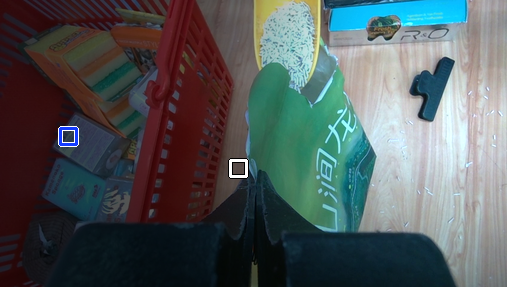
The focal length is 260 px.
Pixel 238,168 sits 18 in from the camera.
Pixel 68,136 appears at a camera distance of 16 in.
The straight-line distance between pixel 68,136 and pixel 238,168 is 11 in.
